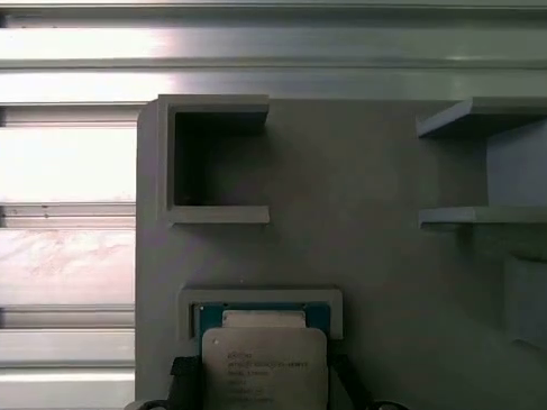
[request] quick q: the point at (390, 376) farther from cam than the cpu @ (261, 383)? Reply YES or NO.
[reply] YES
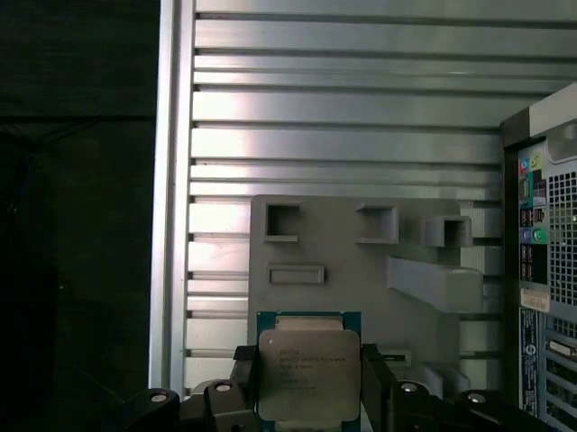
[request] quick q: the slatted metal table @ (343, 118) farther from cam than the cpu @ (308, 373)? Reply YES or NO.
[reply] YES
